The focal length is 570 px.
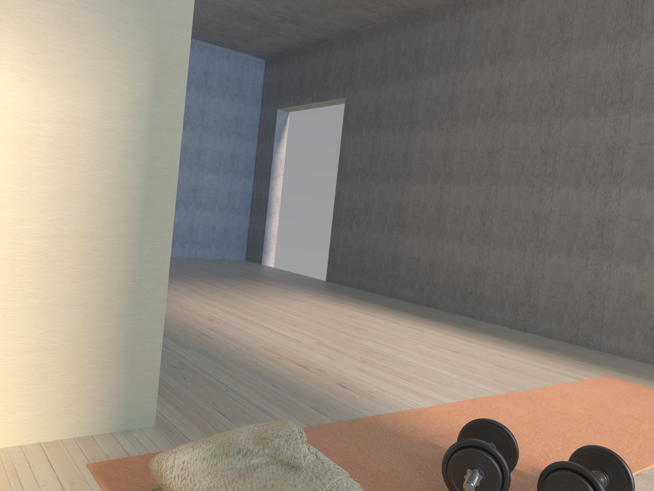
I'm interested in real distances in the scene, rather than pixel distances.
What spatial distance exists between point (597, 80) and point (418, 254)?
2.08 m

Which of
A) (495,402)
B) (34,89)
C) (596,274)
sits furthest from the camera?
(596,274)

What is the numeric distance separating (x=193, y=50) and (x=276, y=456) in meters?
6.78

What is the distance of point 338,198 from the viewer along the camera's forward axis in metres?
6.29

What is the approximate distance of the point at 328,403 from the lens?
2185 mm

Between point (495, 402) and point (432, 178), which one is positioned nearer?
point (495, 402)

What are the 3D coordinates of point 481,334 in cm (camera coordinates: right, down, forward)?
(111, 64, 407)

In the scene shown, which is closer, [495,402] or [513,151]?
[495,402]

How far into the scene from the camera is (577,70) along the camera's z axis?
13.6 feet

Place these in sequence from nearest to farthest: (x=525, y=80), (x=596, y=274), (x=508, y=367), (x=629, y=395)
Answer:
(x=629, y=395), (x=508, y=367), (x=596, y=274), (x=525, y=80)

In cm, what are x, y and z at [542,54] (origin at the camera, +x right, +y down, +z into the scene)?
(166, -147, 437)

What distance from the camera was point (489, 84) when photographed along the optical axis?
4.75m

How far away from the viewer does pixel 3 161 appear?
1.46 m

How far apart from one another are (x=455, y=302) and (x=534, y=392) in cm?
228

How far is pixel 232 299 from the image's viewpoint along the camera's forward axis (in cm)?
441

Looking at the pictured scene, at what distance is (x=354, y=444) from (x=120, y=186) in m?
1.07

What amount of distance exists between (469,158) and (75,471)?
4.12 metres

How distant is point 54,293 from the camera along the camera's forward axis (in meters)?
1.57

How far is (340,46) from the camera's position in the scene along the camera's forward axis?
21.1 feet

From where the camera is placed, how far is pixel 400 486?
1.55 meters

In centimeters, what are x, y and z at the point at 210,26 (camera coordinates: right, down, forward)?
(-135, -254, 657)

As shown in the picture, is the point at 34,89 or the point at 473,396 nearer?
the point at 34,89

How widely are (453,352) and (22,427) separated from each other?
2394 mm
